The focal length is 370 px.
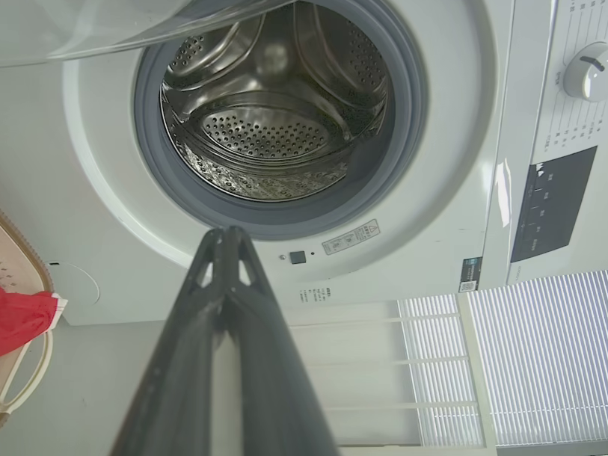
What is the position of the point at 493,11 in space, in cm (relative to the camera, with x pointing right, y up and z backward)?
(18.2, 20.9, -37.9)

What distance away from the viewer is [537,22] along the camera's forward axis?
0.388 meters

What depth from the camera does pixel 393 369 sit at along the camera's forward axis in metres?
2.299

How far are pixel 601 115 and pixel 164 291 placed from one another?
619 mm

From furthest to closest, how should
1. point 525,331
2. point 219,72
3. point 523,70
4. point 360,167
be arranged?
point 525,331 > point 219,72 > point 360,167 > point 523,70

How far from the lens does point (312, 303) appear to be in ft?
1.940

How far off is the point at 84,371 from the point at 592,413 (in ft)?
9.016

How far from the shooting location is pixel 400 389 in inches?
92.87

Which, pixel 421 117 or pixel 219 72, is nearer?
pixel 421 117

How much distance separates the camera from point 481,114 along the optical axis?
0.443 metres

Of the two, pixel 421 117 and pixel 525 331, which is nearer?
pixel 421 117

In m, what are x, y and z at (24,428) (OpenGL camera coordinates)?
(-0.463, -0.341, -0.540)

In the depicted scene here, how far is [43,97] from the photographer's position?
0.384m

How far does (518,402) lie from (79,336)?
8.274 ft

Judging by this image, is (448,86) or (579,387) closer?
(448,86)

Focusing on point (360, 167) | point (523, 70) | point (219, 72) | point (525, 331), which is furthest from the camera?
point (525, 331)

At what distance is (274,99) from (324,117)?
113 millimetres

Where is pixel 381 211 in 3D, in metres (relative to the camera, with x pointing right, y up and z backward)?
(0.101, 0.022, -0.523)

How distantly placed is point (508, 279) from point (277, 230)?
1.120 feet

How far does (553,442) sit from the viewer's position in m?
2.350

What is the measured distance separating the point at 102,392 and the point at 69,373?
0.121 metres

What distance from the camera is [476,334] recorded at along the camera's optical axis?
7.764 ft

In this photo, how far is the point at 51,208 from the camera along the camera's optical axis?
0.477m
